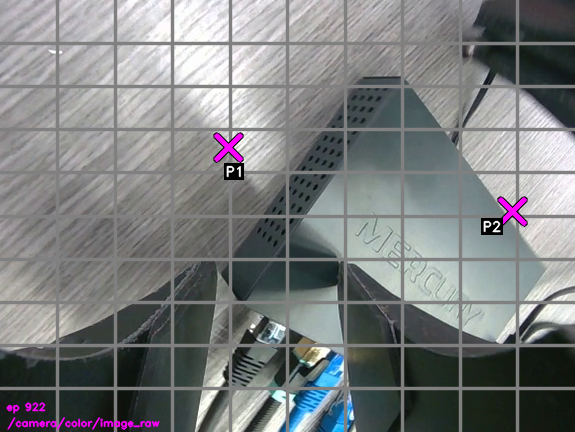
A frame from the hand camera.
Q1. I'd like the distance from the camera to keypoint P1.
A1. Somewhere near 0.141 m.

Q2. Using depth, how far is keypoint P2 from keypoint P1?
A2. Best guess: 0.189 m.

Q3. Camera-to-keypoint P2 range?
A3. Maybe 0.239 m.

